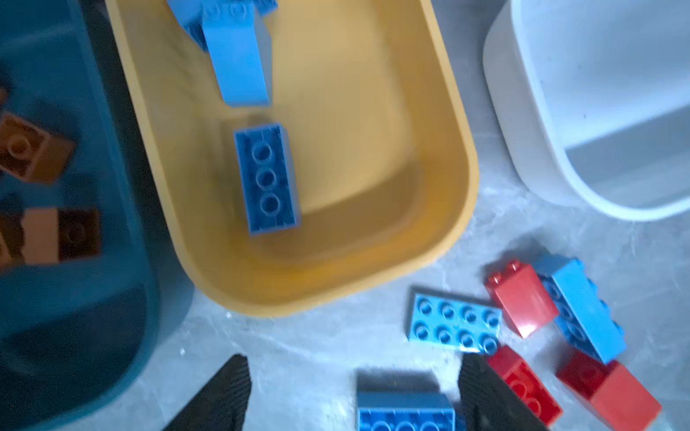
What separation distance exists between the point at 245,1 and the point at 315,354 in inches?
8.93

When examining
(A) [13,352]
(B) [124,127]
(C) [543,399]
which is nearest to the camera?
(B) [124,127]

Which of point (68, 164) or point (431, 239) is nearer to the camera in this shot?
point (431, 239)

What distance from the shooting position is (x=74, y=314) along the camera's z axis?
0.725 ft

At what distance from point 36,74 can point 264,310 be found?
0.237 metres

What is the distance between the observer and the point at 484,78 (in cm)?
21.7

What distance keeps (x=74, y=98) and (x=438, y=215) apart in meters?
0.266

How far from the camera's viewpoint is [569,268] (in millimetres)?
185

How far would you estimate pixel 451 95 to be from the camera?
5.93 inches

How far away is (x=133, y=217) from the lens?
5.94 inches

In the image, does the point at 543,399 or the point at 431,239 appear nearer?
the point at 431,239

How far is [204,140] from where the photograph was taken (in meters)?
0.206

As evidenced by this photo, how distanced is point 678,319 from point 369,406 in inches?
9.47

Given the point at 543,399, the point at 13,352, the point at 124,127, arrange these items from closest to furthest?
1. the point at 124,127
2. the point at 543,399
3. the point at 13,352

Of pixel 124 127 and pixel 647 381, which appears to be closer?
pixel 124 127

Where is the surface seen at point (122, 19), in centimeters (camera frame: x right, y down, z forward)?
(-11.1, -9.2, 15.0)

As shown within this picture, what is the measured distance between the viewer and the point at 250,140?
0.191 metres

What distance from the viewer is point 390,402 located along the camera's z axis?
0.204m

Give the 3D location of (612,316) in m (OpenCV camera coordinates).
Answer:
(0.201, 0.071, 0.214)

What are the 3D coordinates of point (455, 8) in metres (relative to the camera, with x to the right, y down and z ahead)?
(0.086, -0.151, 0.218)

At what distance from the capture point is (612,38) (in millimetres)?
213

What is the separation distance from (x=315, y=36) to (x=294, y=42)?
1.6 centimetres

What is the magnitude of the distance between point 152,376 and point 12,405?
69mm
